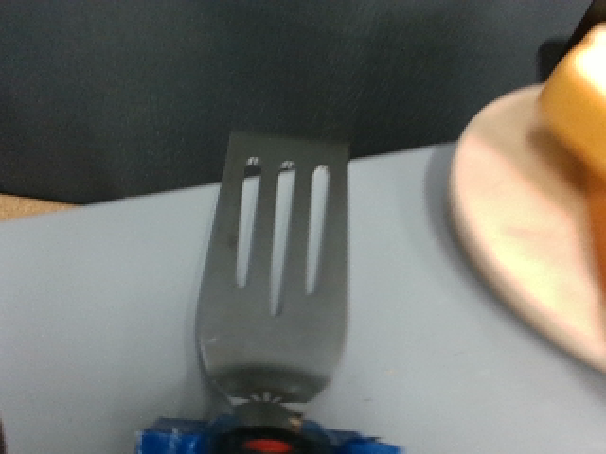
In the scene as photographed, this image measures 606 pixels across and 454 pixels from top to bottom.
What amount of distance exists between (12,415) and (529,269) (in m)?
0.146

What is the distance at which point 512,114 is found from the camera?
0.669ft

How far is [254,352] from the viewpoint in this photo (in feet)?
0.519

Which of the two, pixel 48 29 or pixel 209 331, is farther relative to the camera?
pixel 48 29

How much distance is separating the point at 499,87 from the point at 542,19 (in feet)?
0.160

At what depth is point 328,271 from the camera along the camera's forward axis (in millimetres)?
179

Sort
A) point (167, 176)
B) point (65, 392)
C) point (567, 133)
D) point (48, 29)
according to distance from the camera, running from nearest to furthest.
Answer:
point (65, 392)
point (567, 133)
point (48, 29)
point (167, 176)

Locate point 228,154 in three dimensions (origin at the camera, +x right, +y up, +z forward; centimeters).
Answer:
(-2.9, 2.5, 19.9)

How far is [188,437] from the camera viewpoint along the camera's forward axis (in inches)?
4.18

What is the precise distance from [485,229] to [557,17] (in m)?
0.195

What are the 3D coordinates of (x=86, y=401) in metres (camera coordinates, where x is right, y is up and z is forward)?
(-0.058, -0.045, 0.150)

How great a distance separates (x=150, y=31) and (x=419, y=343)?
254mm

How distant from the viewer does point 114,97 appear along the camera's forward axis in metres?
0.376

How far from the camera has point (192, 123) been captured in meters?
0.392

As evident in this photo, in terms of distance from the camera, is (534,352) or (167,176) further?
(167,176)

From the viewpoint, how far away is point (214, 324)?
16.1 centimetres

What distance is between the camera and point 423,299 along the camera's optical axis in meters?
0.179

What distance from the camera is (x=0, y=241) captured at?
0.169 meters

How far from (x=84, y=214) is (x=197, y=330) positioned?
53 millimetres

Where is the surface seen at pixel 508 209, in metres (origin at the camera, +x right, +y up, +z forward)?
(0.061, 0.005, 0.182)

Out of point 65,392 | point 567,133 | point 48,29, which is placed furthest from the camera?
point 48,29

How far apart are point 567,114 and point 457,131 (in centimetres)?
21.7

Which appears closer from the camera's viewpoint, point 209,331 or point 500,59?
point 209,331
